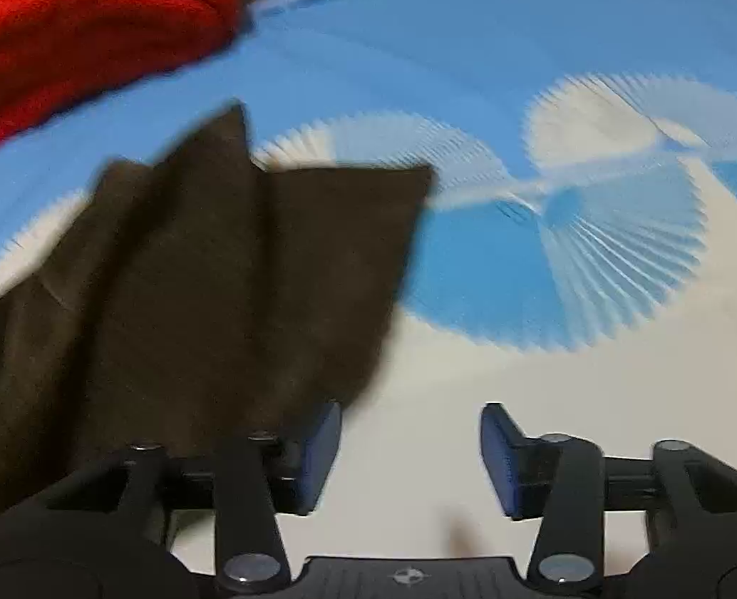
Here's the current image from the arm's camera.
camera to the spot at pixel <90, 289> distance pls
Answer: About 12.3 inches
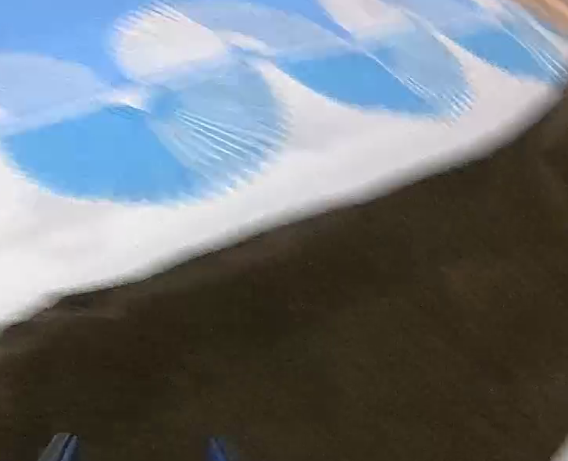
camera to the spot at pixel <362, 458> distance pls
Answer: About 11.4 inches
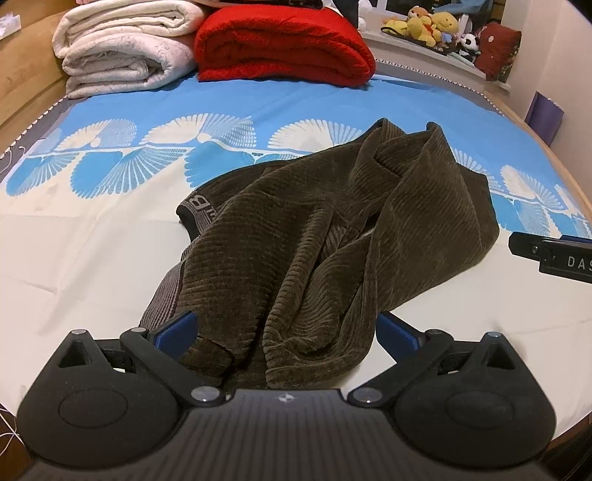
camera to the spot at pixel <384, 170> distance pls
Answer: About 17.1 inches
